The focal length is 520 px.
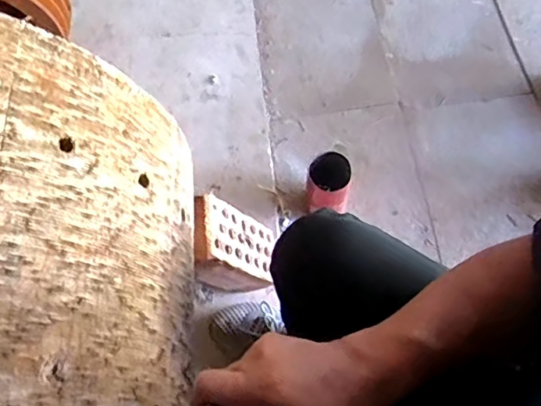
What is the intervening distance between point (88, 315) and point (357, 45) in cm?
101.1

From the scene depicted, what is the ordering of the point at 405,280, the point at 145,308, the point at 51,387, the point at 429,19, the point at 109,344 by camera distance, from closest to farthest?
the point at 51,387 < the point at 109,344 < the point at 145,308 < the point at 405,280 < the point at 429,19

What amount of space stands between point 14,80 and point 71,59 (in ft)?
0.21

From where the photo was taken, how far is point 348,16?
4.127 ft

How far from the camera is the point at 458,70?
3.872 ft

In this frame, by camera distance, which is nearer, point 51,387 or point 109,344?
point 51,387

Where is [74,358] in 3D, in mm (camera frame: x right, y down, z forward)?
(-144, 115, 379)

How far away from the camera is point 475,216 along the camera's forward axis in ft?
3.42

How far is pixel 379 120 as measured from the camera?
1.15 metres

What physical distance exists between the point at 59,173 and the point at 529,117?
3.412 feet

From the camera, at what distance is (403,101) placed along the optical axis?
116.4 cm

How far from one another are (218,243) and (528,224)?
645 mm

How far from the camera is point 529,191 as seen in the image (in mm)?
1066

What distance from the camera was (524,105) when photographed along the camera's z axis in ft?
3.78

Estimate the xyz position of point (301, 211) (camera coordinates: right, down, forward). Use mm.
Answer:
(62, 16, 1039)

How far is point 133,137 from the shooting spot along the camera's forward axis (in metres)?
0.51

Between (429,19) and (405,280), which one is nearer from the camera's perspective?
(405,280)

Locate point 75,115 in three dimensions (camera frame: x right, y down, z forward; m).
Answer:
(-0.173, -0.077, 0.450)

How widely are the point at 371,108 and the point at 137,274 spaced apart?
32.97 inches

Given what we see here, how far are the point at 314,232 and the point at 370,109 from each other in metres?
0.71

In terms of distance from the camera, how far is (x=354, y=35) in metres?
1.24

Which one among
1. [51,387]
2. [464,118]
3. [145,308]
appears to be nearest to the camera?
[51,387]

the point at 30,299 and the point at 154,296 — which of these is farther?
the point at 154,296
